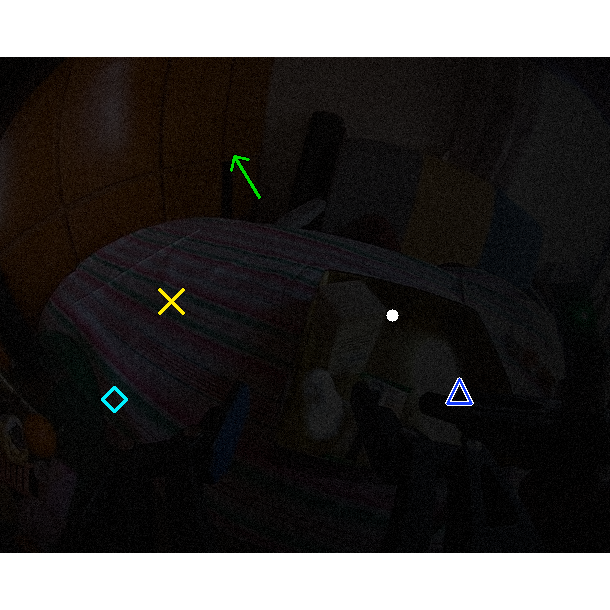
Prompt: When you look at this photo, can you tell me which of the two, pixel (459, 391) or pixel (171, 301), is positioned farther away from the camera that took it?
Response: pixel (171, 301)

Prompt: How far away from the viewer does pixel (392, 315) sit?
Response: around 14.4 inches

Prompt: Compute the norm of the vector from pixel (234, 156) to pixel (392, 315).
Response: around 43.7 inches

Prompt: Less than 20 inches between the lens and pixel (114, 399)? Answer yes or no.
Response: yes

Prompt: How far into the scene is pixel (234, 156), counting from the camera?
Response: around 36.5 inches

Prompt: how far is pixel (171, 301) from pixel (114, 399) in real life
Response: around 7.3 inches

